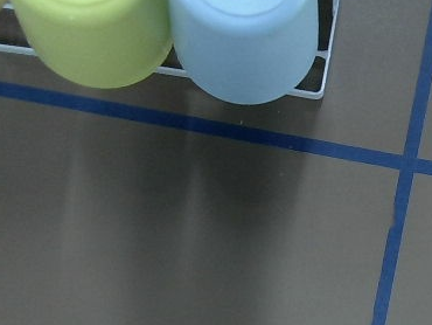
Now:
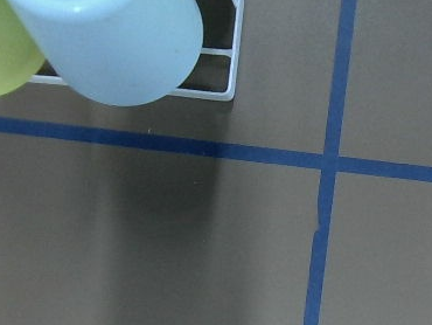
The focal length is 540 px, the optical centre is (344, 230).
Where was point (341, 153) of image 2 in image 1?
[419, 156]
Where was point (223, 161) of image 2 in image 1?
[309, 156]
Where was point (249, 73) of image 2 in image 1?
[339, 73]
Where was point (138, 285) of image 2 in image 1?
[222, 267]
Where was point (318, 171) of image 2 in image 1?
[397, 171]
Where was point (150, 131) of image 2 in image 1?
[242, 123]
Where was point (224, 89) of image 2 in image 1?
[317, 89]
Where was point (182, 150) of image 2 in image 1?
[271, 142]
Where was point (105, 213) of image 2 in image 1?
[195, 197]
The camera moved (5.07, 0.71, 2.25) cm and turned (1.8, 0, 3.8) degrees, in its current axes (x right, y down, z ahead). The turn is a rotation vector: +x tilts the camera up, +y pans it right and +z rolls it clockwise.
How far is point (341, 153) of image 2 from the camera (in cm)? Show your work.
Same point in image 1: (419, 156)
Lens distortion: small
With the camera's turn undone = (419, 156) rotated by (-1.8, 0, -3.8) degrees = (414, 168)
Shift in x = 414 - 341 = 73 px
Pixels from centre = 414 - 344 = 70 px
Depth = (focal length * move right - pixels from centre * move ahead) / shift = (540 * 5.07 - 70 * 2.25) / 73 = (2737.8 - 157.5) / 73 = 2580.3 / 73 = 35.3 cm
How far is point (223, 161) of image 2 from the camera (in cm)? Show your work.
Same point in image 1: (309, 156)
Lens distortion: small
With the camera's turn undone = (309, 156) rotated by (-1.8, 0, -3.8) degrees = (305, 176)
Shift in x = 305 - 223 = 82 px
Pixels from centre = 305 - 344 = -39 px
Depth = (focal length * move right - pixels from centre * move ahead) / shift = (540 * 5.07 - (-39) * 2.25) / 82 = (2737.8 - (-87.75)) / 82 = 2825.55 / 82 = 34.5 cm
